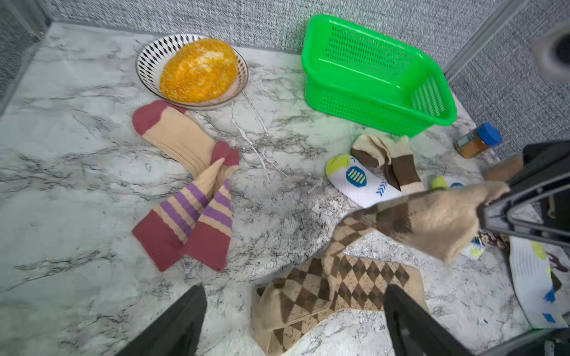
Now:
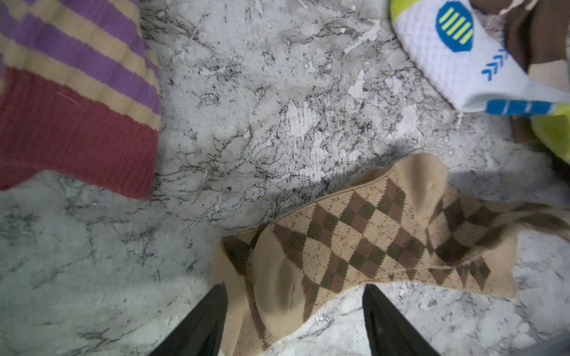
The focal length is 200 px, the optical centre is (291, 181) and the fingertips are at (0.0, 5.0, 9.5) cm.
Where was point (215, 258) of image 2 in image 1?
[252, 302]
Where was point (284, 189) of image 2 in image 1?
[285, 261]
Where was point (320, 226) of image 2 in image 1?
[295, 275]
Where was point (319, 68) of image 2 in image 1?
[297, 201]
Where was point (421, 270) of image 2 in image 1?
[366, 302]
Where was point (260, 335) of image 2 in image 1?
[280, 342]
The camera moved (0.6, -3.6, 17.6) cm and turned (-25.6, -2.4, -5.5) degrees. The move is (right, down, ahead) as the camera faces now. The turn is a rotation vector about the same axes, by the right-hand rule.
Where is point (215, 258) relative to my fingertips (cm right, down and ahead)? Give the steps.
Same point in image 1: (252, 302)
Lens distortion: small, but non-square pixels can throw off triangulation
Depth ≈ 14.4 cm
Right of the camera ≈ -5.5 cm
Down from the camera ≈ 5.2 cm
Offset = (right, down, depth) - fingertips = (-5.5, 5.2, 14.4) - (0.0, 5.0, 9.5) = (-5.5, 0.2, 4.9) cm
Is that point where the fingertips would close? no
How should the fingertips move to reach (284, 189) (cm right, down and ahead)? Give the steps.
Same point in image 1: (285, 261)
Lens distortion: small, but non-square pixels can throw off triangulation
Depth ≈ 16.0 cm
Right of the camera = (x - centre x) * depth / focal length = (284 - 291) * 16.0 / 200 = -0.6 cm
Down from the camera = (y - centre y) * depth / focal length = (189 - 181) * 16.0 / 200 = 0.6 cm
Offset = (right, down, depth) - fingertips = (-0.6, 0.6, 16.0) - (0.0, 5.0, 9.5) = (-0.6, -4.4, 6.5) cm
Is that point where the fingertips would close? no
